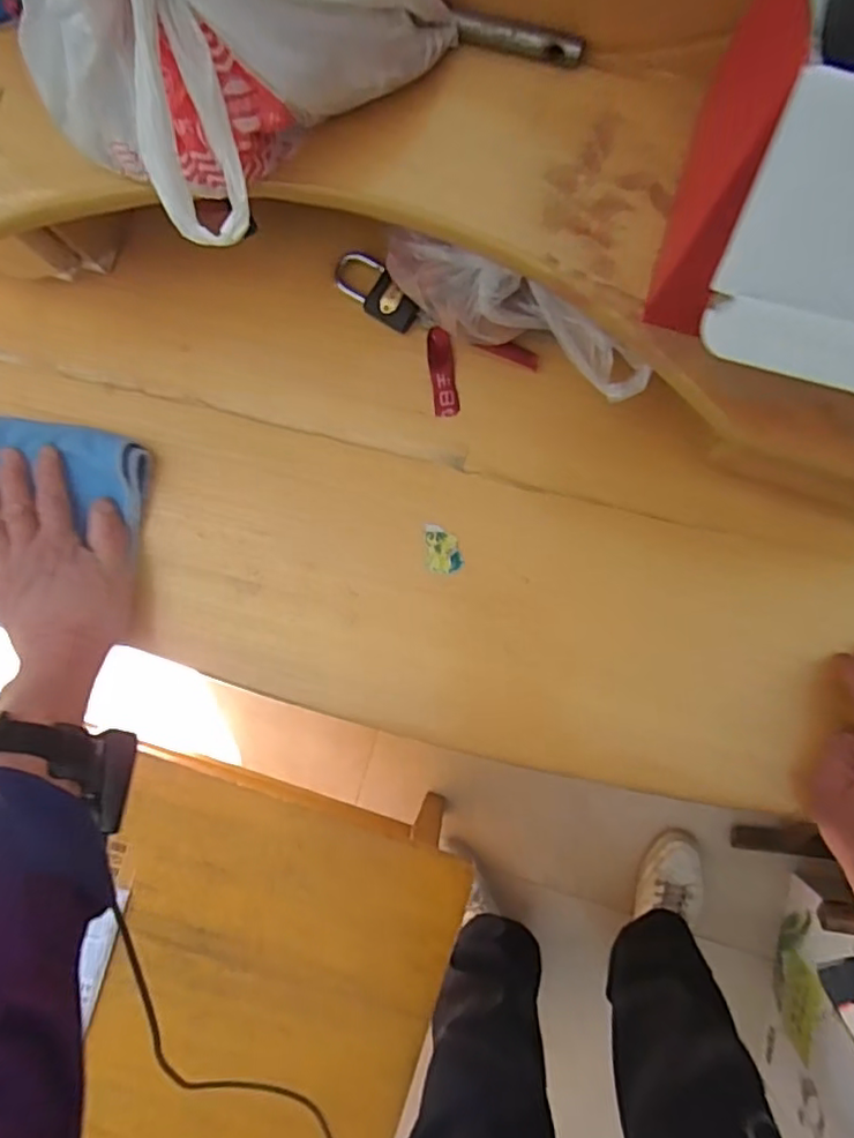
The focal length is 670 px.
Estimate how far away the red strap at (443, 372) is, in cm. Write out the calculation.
Endpoints: (436, 326), (448, 418)
Physical size ≈ 7.0 cm
Apparent size = √((448 − 436)² + (418 − 326)²) = 93 px
Depth = focal length × physical size ÷ apparent size = 670 × 7.0 ÷ 93 = 50.4 cm
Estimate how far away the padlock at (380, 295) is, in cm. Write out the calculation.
Endpoints: (339, 258), (416, 322)
Physical size ≈ 7.5 cm
Apparent size = √((416 − 339)² + (322 − 258)²) = 100 px
Depth = focal length × physical size ÷ apparent size = 670 × 7.5 ÷ 100 = 50.2 cm
